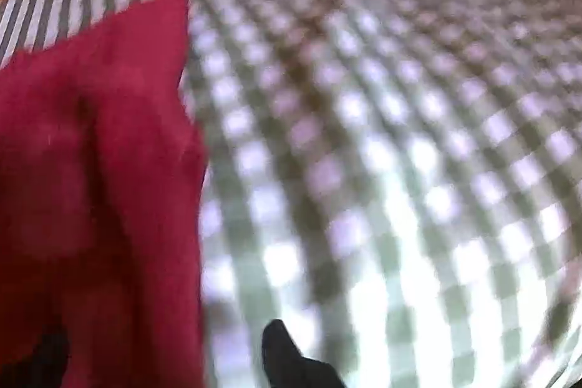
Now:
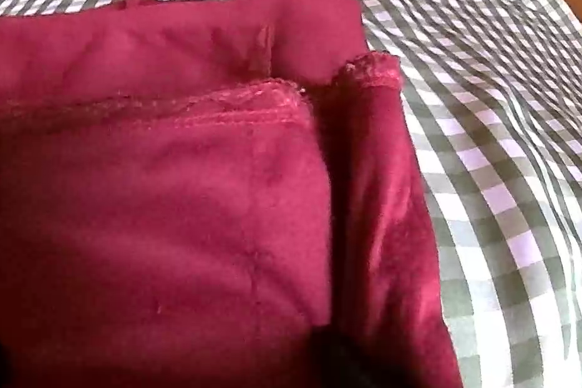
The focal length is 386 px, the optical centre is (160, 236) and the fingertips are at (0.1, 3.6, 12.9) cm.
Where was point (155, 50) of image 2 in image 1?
[19, 111]
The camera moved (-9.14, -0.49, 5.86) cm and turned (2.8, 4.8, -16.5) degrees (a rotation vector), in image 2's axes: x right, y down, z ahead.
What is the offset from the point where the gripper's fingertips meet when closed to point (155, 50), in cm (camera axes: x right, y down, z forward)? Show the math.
Same point in image 1: (19, 111)
Lens distortion: too large to triangulate
Estimated depth ≈ 19.0 cm
Right of the camera ≈ -0.3 cm
Down from the camera ≈ -9.9 cm
From the fingertips = (right, down, depth) − fingertips = (-0.3, -9.9, 19.0) − (0.1, 3.6, 12.9) = (-0.4, -13.5, 6.1) cm
Would closing now pinch that exact spot? no
